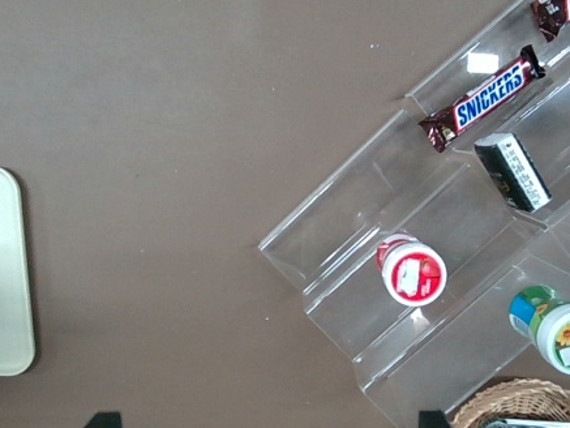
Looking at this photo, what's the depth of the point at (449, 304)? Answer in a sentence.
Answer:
The camera sees the point at (449, 304) at a depth of 52.6 cm.
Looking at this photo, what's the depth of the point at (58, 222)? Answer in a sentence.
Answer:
The camera sees the point at (58, 222) at a depth of 63.0 cm.
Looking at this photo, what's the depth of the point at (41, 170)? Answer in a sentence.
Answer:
The camera sees the point at (41, 170) at a depth of 62.2 cm.
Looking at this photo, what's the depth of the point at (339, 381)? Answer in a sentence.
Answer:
The camera sees the point at (339, 381) at a depth of 63.6 cm.
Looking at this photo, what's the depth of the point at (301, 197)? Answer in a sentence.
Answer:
The camera sees the point at (301, 197) at a depth of 60.6 cm.
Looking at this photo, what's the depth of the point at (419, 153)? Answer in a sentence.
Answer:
The camera sees the point at (419, 153) at a depth of 59.1 cm.
